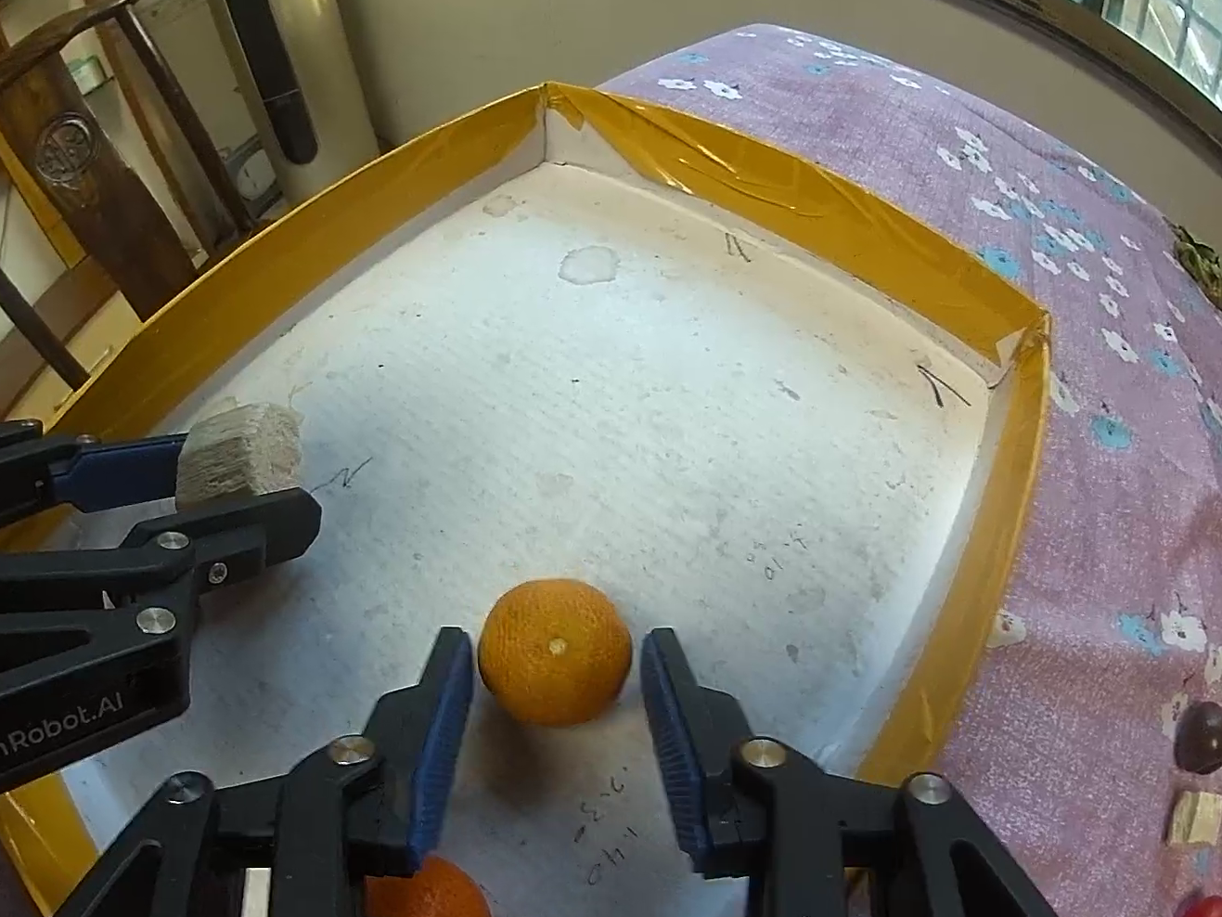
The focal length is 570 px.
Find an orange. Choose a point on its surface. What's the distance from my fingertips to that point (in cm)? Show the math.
Where the fingertips would meet: at (556, 653), depth ≈ 12.9 cm
Orange: at (553, 645), depth ≈ 10.2 cm
Forward = object depth - fingertip depth = 10.2 - 12.9 = -2.7 cm
Right of the fingertips ≈ -0.1 cm
Down from the fingertips ≈ -0.9 cm
Straight-line distance = √(forward² + right² + down²) = √((-2.7)² + (-0.1)² + (-0.9)²) = 2.8 cm
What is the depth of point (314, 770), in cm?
6.7
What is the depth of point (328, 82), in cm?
124.2
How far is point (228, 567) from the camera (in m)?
0.109
